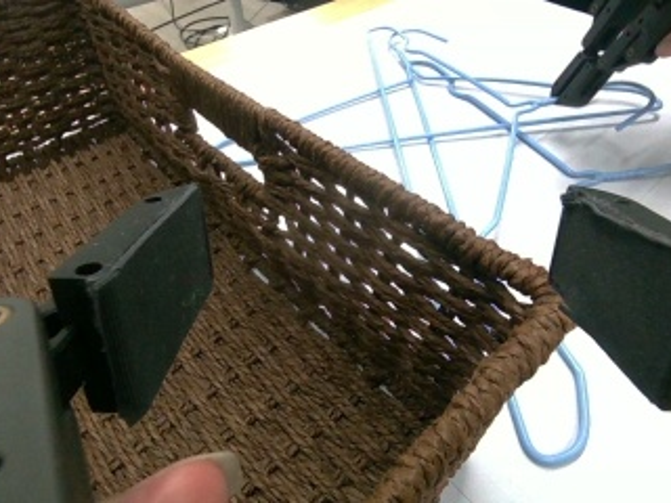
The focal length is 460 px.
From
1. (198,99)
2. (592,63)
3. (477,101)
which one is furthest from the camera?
(477,101)

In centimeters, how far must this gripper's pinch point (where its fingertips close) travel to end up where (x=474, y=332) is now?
6.9

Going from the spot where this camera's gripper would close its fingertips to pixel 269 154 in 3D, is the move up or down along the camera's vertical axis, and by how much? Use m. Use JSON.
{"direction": "up", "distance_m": 0.041}

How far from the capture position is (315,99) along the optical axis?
42.4cm

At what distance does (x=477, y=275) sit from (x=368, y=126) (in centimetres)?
27.5

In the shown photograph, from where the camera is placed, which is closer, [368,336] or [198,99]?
[368,336]

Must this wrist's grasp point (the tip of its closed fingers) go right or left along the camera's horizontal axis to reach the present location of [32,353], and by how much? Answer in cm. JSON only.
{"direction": "left", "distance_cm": 4.8}

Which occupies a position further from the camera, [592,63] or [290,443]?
[592,63]

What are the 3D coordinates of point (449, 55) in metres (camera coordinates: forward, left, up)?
(0.482, -0.123, 0.210)

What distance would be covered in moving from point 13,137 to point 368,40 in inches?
13.96

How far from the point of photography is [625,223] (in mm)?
79

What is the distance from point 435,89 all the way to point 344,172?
305 mm

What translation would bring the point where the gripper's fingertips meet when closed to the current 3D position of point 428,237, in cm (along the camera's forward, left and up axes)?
(4.3, -2.3, 0.0)

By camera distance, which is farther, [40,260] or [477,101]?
[477,101]

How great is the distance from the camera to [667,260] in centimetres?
7.0

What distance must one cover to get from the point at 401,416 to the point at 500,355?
121 millimetres

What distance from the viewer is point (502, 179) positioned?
1.116 ft

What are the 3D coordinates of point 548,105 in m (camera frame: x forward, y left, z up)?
(0.410, -0.196, 0.134)

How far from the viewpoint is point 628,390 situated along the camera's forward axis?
225mm

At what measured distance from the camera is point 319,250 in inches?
8.37

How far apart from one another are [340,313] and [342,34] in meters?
0.406

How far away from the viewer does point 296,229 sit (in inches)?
8.74

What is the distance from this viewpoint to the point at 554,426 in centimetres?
21.4

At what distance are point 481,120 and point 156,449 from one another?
13.74 inches

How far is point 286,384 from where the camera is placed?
0.756 ft

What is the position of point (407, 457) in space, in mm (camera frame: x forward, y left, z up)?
(96, -16, -44)

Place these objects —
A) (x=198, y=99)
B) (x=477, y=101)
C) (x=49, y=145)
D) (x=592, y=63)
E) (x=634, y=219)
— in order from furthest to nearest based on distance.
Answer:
(x=477, y=101)
(x=49, y=145)
(x=592, y=63)
(x=198, y=99)
(x=634, y=219)
